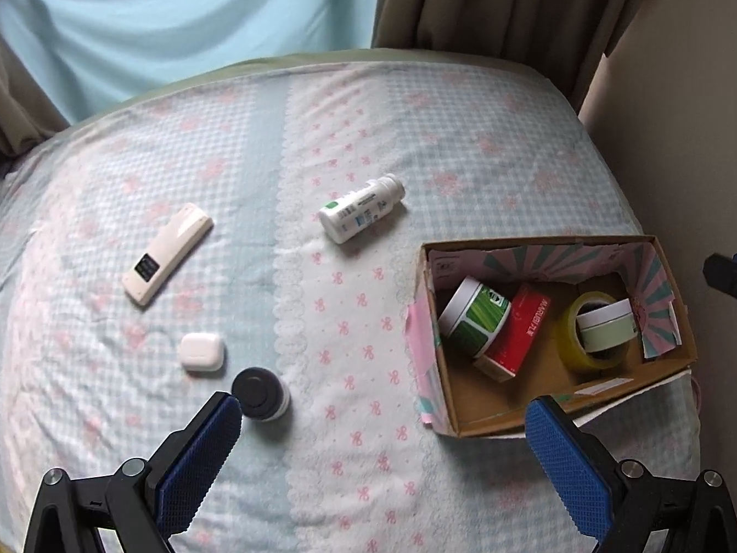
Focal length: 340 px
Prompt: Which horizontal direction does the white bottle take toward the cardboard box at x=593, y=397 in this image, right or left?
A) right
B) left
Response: A)

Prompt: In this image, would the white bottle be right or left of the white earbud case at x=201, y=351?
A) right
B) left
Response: A)

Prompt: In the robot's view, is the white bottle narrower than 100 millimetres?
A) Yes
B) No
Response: A)

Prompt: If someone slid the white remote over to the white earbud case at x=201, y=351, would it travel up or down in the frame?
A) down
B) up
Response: A)

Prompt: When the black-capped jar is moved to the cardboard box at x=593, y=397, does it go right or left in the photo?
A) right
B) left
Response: A)

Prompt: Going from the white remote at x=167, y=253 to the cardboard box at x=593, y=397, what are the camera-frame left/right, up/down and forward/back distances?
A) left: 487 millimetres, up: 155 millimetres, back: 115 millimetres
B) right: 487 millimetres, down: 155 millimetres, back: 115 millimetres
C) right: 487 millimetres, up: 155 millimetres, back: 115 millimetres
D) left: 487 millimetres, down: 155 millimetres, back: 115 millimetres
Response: B)

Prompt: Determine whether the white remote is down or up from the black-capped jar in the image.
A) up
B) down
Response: A)

